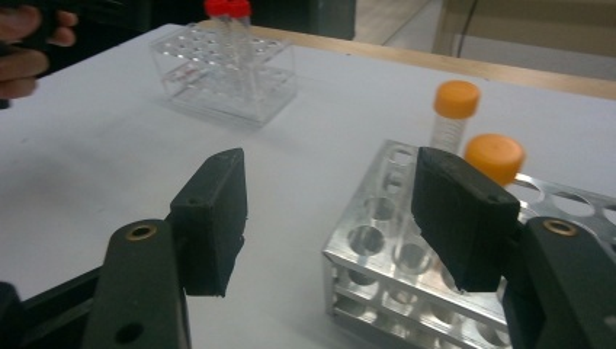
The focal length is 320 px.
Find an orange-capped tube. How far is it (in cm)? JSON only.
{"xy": [494, 153], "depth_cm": 11.9}
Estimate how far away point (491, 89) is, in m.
0.401
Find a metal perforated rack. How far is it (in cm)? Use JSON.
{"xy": [397, 306], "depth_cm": 16.9}
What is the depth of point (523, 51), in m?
1.816
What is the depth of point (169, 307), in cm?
5.1
